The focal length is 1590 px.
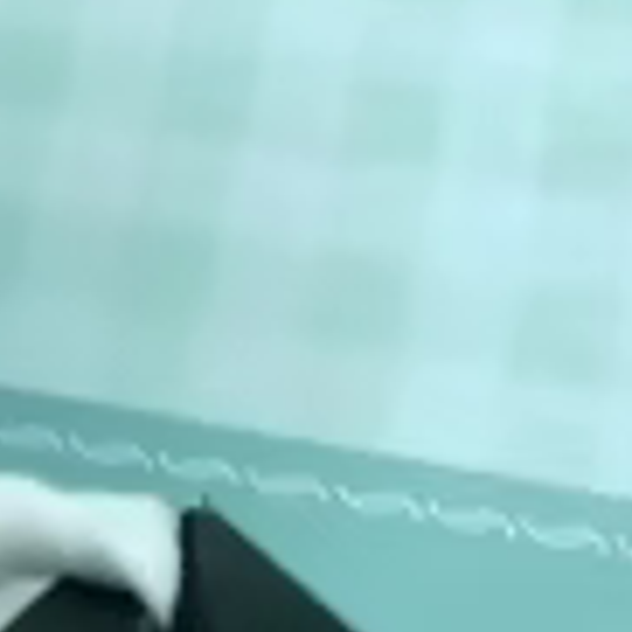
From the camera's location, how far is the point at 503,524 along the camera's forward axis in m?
0.616

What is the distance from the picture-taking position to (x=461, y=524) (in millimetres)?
617

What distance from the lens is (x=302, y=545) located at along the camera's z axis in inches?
24.23

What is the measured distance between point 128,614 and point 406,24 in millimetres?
539

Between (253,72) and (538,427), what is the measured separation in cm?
18.7

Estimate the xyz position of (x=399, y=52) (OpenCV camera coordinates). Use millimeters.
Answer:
(35, -111, 670)

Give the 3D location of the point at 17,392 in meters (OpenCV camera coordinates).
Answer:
(-0.120, 0.031, 0.632)

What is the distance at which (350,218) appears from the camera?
650 millimetres

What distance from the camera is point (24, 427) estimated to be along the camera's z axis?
2.059 ft

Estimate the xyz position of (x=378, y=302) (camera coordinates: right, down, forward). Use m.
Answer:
(0.025, -0.006, 0.640)

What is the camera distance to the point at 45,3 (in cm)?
67.6

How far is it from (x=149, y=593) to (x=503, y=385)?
1.546 ft

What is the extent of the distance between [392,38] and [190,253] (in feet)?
0.414

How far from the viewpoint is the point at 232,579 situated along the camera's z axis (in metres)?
0.172

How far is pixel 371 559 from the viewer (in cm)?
61.3

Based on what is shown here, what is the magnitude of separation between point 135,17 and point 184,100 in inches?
1.76

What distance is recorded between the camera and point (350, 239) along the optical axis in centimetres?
64.8

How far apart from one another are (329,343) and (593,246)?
0.367 ft
